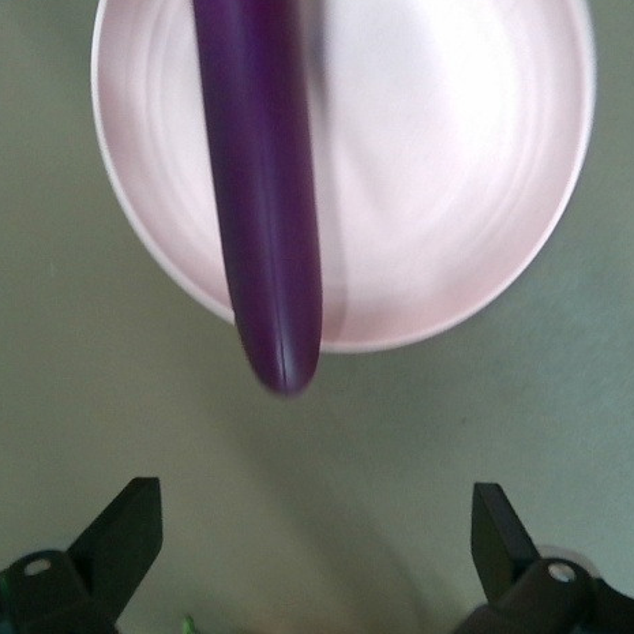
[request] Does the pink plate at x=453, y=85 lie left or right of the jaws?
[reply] right
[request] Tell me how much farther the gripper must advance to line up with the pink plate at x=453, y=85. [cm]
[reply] ~6.1 centimeters
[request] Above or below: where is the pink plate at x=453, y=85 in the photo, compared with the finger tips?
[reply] above
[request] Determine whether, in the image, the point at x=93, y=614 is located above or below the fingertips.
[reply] below
